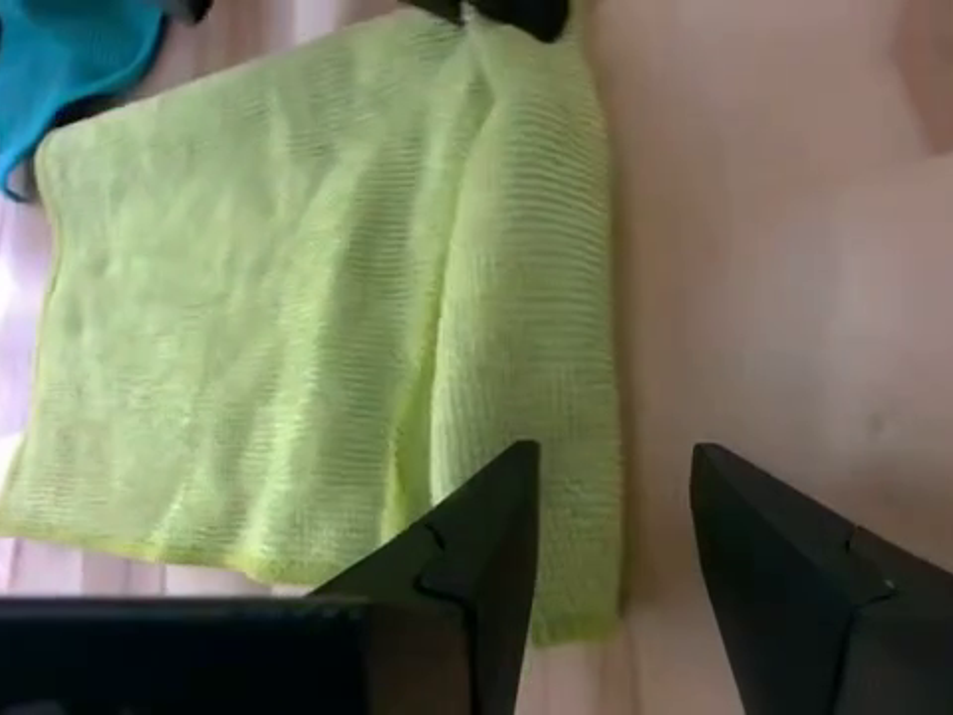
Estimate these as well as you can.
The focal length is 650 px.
the green towel located at (328, 310) from gripper fingertips: 96 mm.
